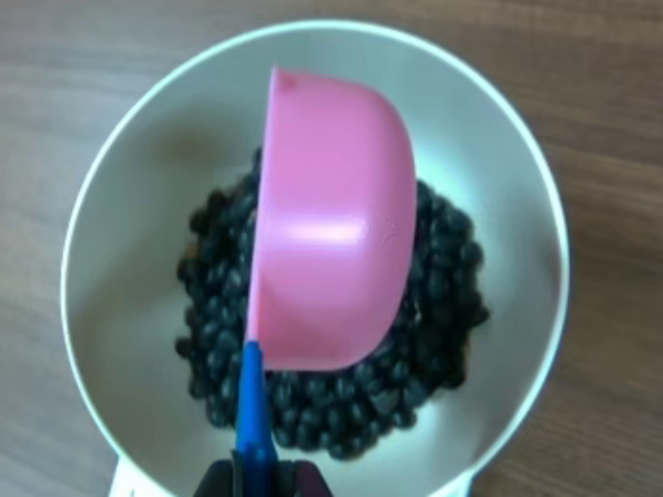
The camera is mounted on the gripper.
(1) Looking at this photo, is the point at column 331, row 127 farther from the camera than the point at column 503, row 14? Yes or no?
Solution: No
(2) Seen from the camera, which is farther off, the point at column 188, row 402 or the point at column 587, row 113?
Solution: The point at column 587, row 113
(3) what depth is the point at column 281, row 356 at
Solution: 13.3 centimetres
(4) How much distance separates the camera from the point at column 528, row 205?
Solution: 20.0 centimetres
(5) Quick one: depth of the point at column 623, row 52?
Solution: 29.2 centimetres
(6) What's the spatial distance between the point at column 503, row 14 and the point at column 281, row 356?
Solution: 24.0 centimetres
